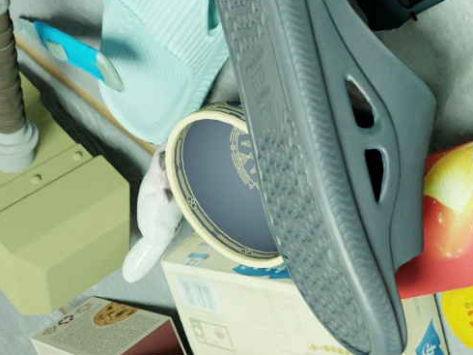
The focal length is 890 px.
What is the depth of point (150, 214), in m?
0.647
